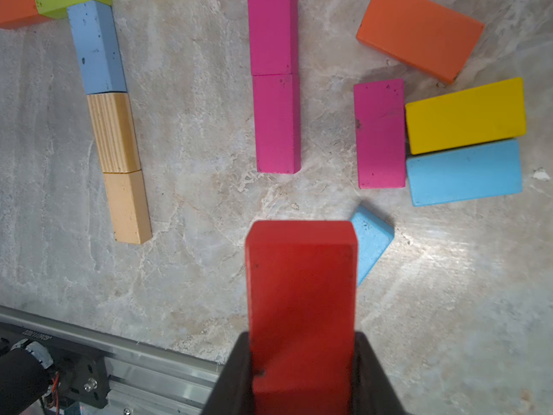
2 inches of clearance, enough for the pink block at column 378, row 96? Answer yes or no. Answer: yes
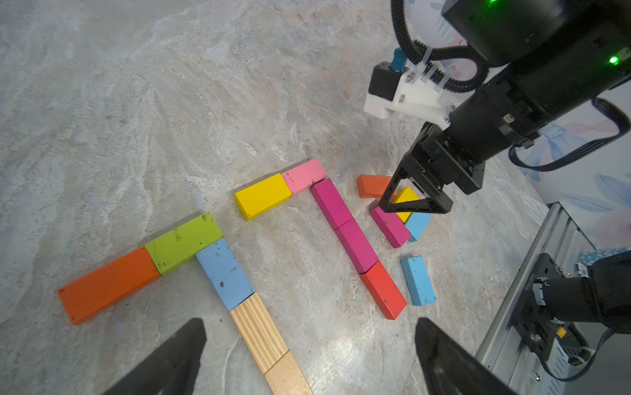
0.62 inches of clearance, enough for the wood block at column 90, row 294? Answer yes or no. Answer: no
